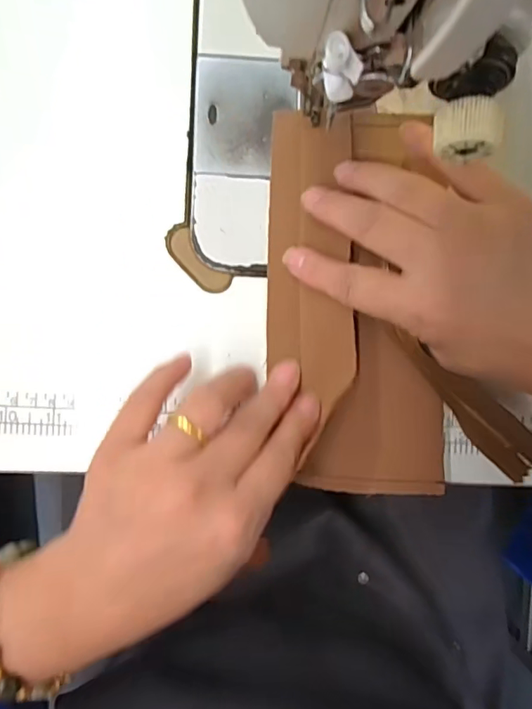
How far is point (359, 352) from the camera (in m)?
0.260
